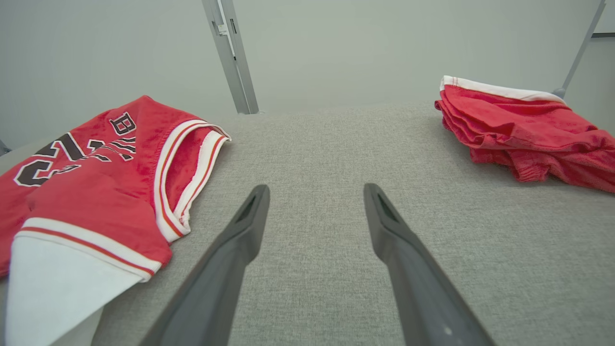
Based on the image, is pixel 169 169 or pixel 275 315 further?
pixel 169 169

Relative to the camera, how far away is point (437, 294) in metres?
0.064

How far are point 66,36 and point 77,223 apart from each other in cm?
84.7

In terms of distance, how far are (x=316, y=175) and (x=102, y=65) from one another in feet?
2.809

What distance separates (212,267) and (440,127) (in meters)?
0.334

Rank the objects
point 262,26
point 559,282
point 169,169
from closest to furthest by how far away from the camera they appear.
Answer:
point 559,282, point 169,169, point 262,26

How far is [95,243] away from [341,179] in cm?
21.3

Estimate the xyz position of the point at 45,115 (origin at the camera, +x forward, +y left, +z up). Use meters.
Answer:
(0.825, 0.953, 0.220)

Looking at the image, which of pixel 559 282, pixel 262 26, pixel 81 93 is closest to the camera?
pixel 559 282

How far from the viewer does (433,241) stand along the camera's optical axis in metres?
0.186

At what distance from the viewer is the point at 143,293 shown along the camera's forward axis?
0.590ft

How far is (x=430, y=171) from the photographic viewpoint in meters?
0.248

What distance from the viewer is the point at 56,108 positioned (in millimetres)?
807

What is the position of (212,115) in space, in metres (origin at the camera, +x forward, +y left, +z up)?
(0.799, 0.316, 0.200)

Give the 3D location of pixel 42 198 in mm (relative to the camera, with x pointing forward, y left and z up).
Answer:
(177, 207, -18)

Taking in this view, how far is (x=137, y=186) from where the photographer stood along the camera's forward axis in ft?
0.793

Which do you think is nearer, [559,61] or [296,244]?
[296,244]

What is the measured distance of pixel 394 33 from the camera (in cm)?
62.9

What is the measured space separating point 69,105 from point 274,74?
2.432 ft

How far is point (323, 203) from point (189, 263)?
12.5 centimetres

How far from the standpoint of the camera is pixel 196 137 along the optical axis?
0.296 m

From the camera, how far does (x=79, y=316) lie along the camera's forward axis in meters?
0.142

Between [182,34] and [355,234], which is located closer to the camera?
[355,234]
